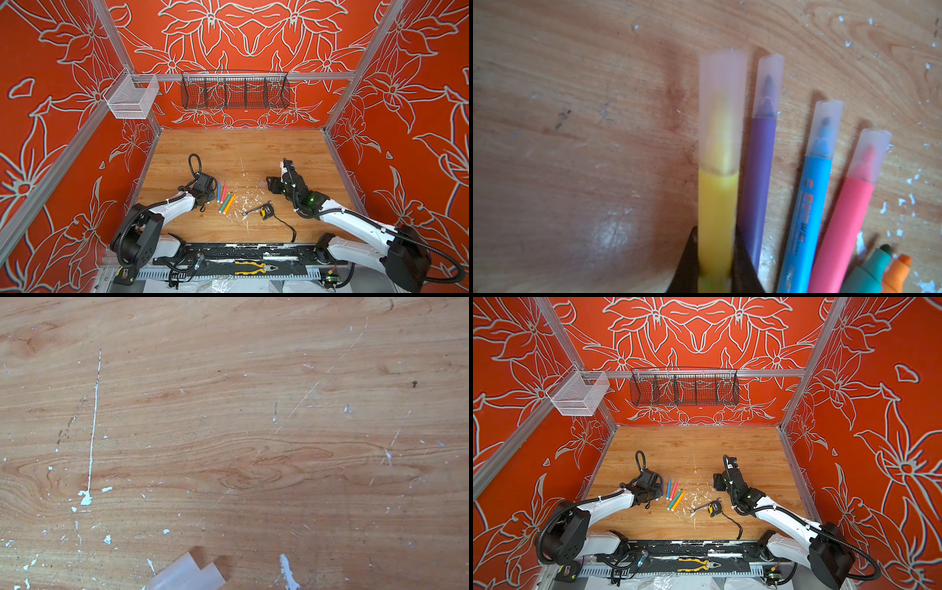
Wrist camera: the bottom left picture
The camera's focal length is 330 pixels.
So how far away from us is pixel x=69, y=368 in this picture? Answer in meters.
0.349 m

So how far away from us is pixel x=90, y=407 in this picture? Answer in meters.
0.317 m

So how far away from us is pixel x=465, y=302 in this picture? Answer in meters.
0.309 m

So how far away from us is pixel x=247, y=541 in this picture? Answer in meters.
0.237 m

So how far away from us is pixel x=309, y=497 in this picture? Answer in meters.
0.248 m

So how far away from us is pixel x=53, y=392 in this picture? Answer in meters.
0.336 m

